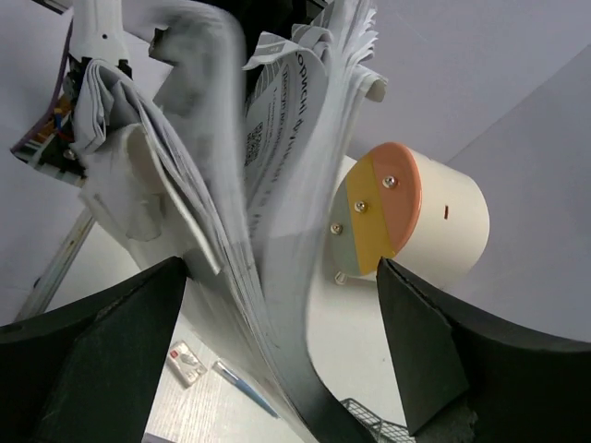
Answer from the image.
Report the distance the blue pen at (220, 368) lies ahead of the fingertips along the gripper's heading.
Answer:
About 3.3 inches
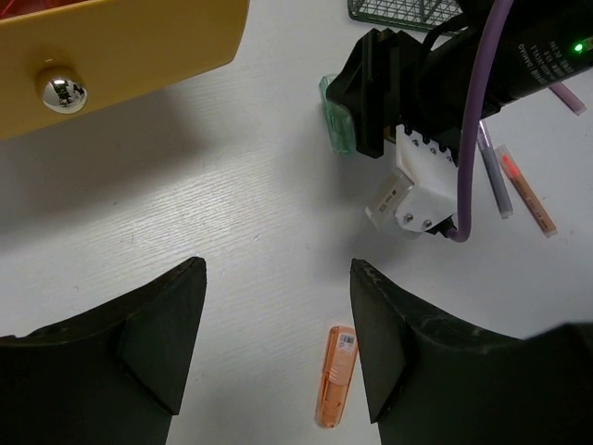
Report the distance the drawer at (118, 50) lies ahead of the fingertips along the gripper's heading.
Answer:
About 4.2 inches
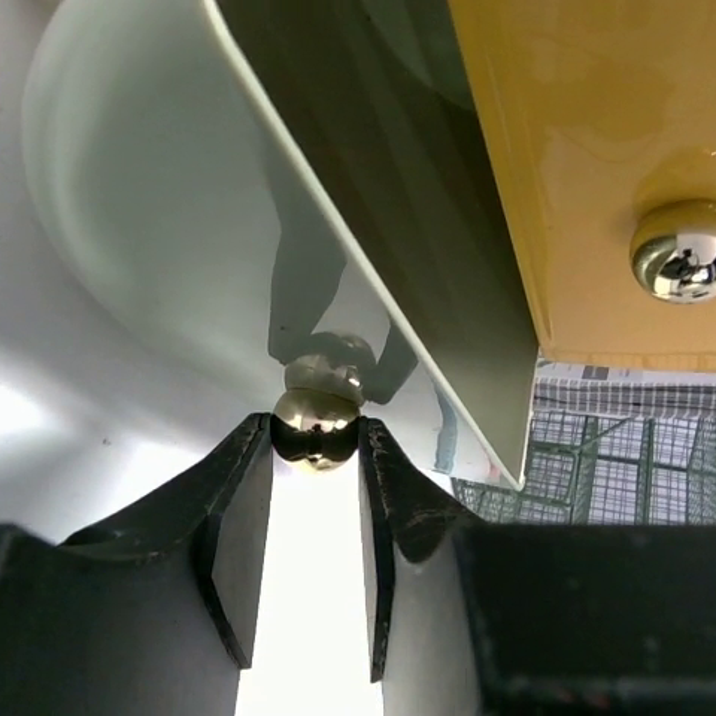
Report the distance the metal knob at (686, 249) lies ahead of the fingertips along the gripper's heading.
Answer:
About 0.6 inches
